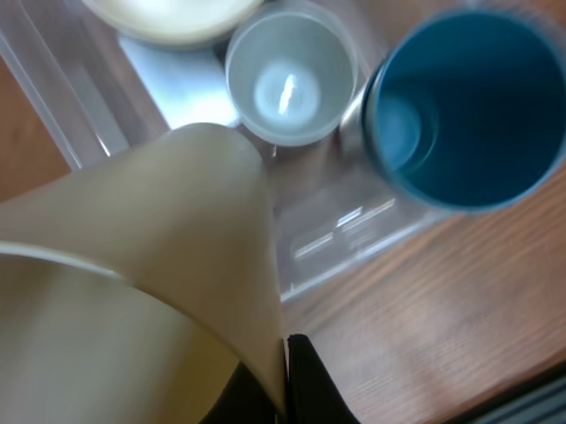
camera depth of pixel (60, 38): 36.0 cm
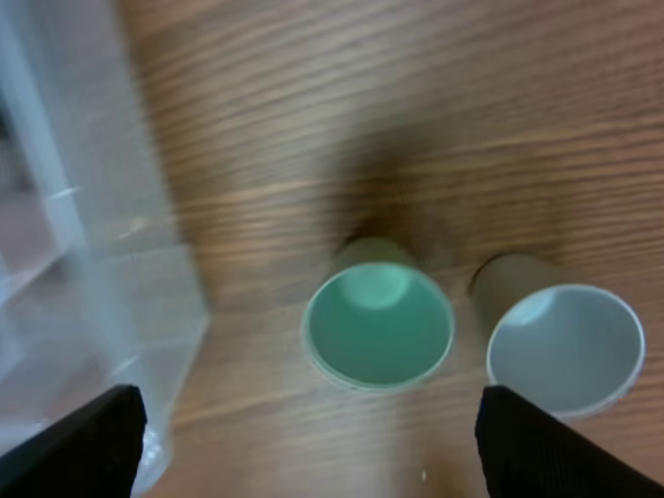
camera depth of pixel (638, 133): 28.2 cm
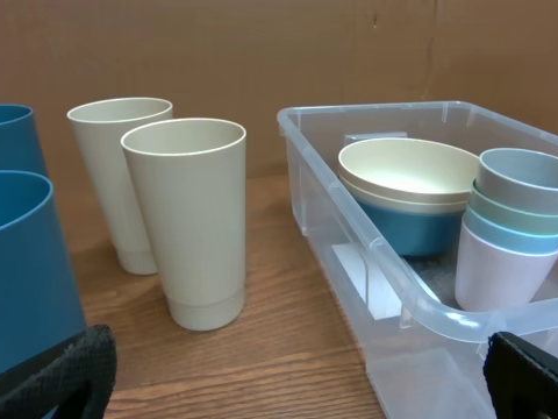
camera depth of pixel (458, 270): 32.8 cm
